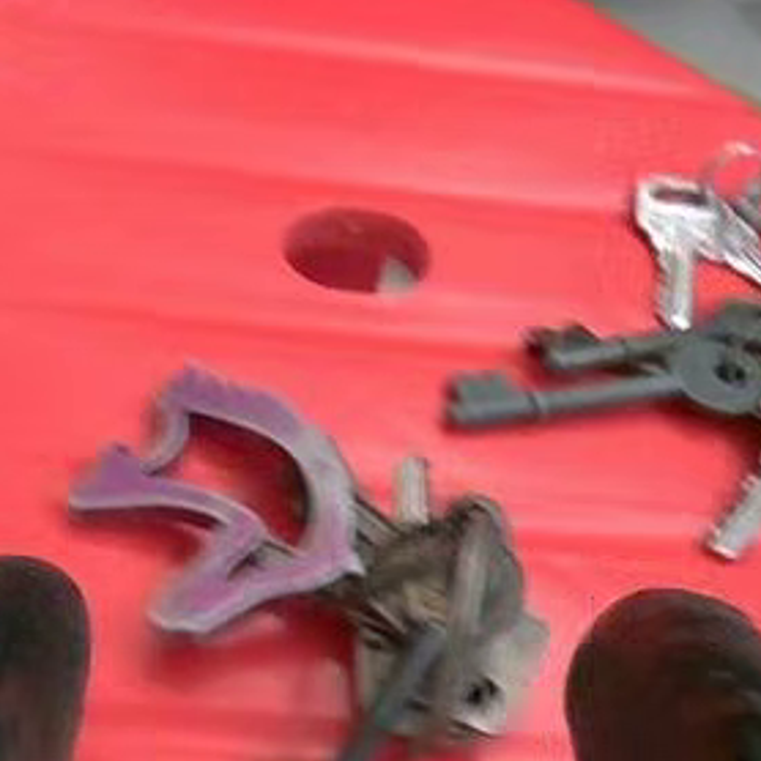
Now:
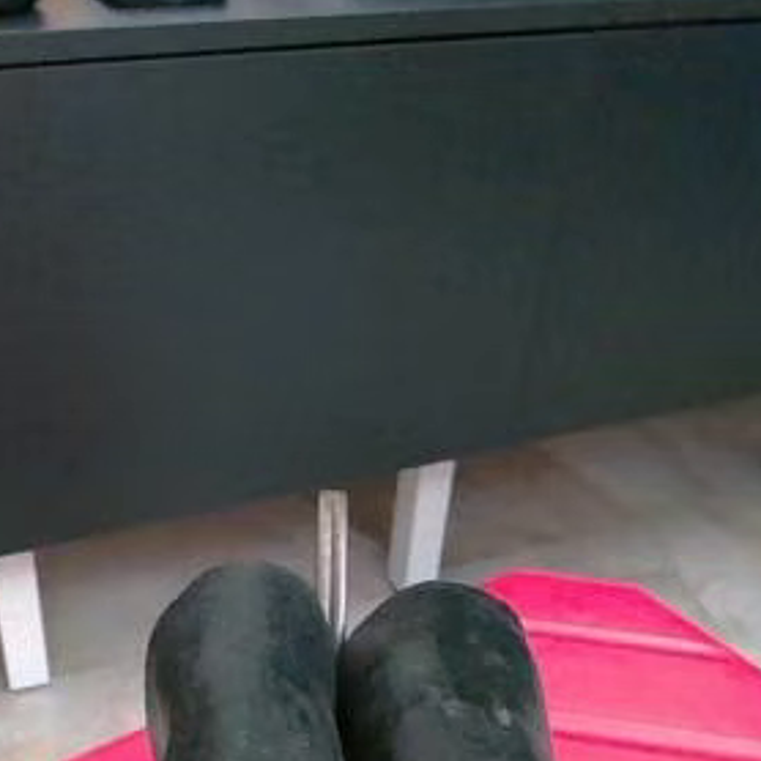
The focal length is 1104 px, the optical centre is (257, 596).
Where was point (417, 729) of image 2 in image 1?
on the gripper
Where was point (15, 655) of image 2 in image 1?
out of view
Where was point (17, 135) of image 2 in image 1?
out of view
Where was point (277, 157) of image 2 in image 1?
out of view
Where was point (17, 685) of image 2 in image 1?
out of view
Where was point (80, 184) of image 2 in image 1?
out of view
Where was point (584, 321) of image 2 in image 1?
out of view
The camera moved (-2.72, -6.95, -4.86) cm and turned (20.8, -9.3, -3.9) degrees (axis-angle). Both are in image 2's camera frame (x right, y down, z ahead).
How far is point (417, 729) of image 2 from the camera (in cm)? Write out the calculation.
Match in image 1: it moves with the camera, so can't triangulate
Estimated depth ≈ 7.6 cm
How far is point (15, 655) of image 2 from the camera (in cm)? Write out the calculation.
Match in image 1: out of view, so can't triangulate
Estimated depth ≈ 95.2 cm
